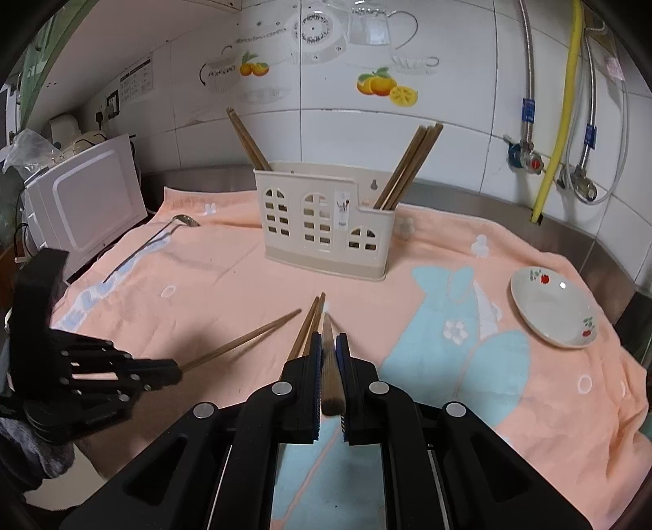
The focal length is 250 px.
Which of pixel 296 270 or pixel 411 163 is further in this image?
pixel 296 270

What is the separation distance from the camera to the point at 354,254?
0.34m

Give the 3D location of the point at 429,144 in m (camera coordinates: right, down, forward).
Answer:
(0.094, -0.120, 0.191)

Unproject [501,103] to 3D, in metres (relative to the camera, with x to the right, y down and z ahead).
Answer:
(0.286, -0.283, 0.256)

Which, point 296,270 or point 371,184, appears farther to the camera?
point 296,270

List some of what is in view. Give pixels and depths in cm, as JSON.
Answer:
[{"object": "holder", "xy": [322, 220], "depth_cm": 32.1}]

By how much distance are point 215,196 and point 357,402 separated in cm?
53.8

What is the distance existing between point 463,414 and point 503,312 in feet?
1.06

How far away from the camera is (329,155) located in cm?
41.5

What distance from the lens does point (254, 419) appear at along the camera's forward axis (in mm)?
64

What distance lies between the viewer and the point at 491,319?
292 millimetres

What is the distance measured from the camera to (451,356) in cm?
25.0

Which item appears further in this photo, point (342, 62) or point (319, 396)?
point (342, 62)

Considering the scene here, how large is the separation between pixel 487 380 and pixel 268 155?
0.51 metres

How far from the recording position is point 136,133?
0.47 meters

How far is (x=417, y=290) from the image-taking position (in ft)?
1.12

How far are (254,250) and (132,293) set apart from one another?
0.23m

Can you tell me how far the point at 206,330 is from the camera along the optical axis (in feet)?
0.91
